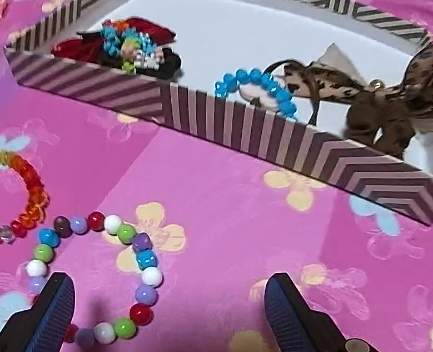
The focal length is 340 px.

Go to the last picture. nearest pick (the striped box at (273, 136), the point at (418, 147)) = The striped box at (273, 136)
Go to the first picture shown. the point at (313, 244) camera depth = 17.0 cm
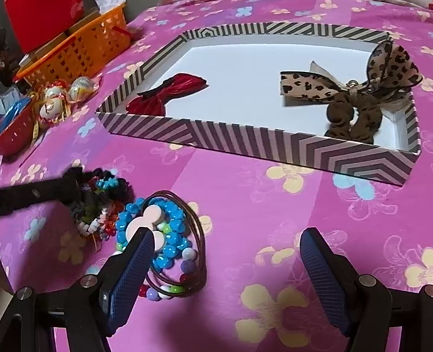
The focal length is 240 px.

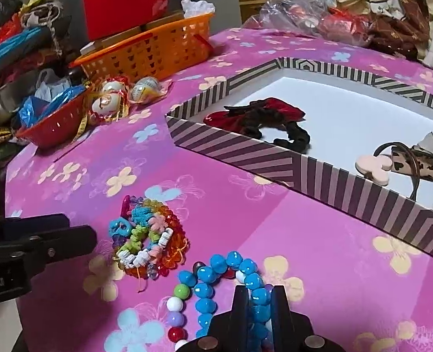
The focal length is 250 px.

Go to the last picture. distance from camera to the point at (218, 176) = 21.4 cm
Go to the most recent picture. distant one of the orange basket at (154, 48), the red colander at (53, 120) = The orange basket
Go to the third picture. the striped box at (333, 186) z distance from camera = 14.9 cm
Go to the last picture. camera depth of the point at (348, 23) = 67.7 cm
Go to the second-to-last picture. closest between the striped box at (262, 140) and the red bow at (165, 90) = The striped box
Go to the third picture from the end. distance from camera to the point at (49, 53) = 26.4 cm
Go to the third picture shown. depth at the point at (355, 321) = 10.1 cm
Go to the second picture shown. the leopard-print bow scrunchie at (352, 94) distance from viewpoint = 19.0 cm
